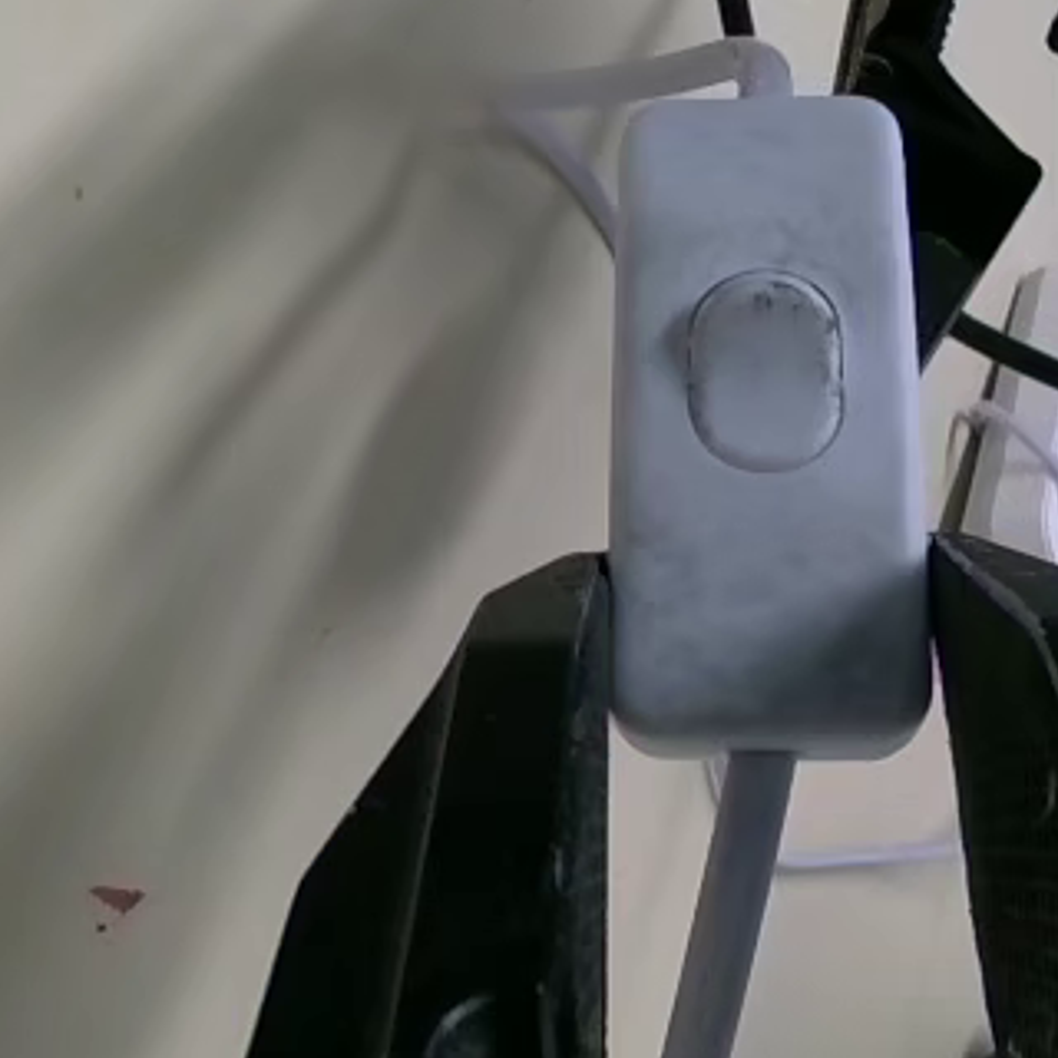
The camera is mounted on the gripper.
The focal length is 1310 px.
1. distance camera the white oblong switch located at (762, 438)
9.6 cm
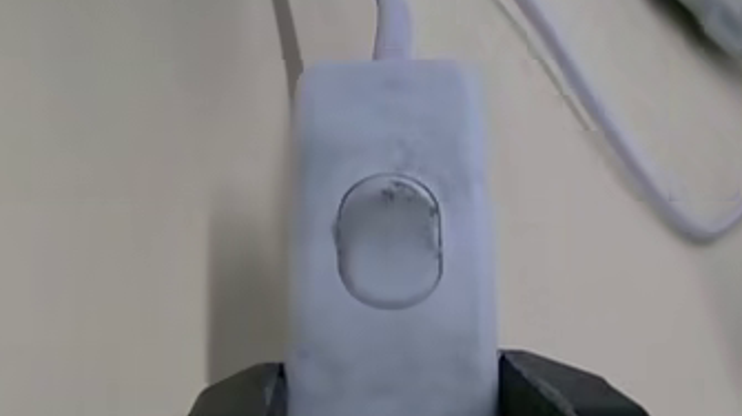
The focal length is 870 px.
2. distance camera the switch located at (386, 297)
9.7 cm
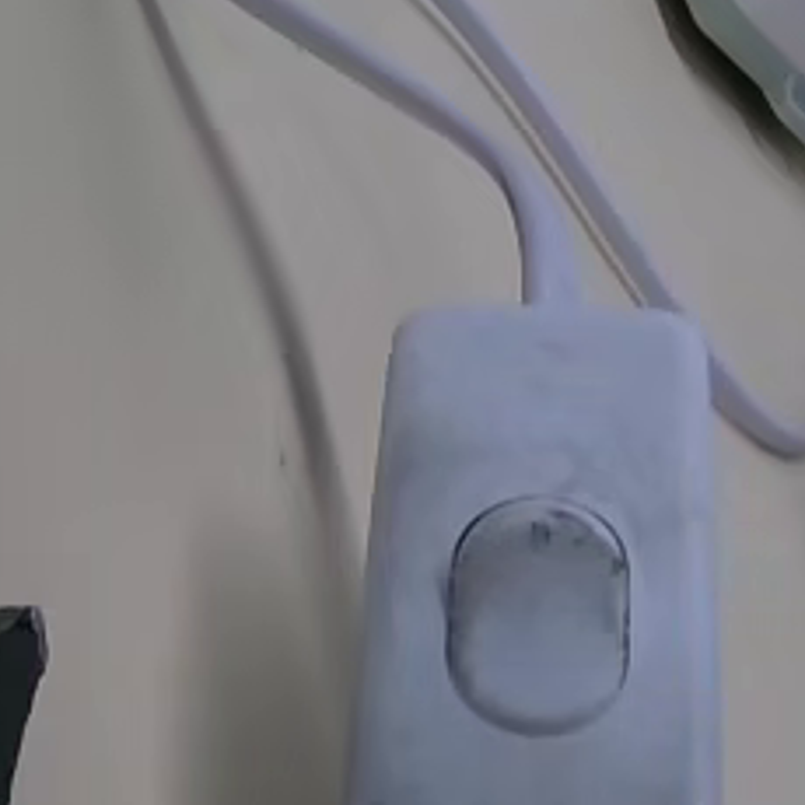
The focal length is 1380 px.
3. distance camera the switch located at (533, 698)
9.6 cm
